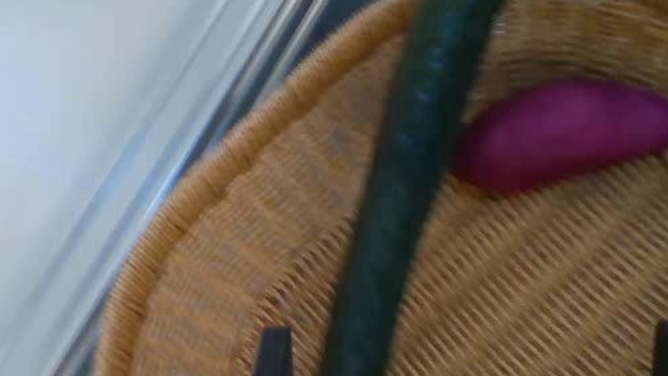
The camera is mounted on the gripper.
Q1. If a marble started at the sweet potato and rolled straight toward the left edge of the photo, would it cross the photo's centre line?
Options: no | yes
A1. yes

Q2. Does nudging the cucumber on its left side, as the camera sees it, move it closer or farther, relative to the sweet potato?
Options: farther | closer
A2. closer

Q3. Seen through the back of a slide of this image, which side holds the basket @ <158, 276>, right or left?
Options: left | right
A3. right

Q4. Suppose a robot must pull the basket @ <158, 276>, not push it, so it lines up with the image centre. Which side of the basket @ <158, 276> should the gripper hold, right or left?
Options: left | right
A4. right

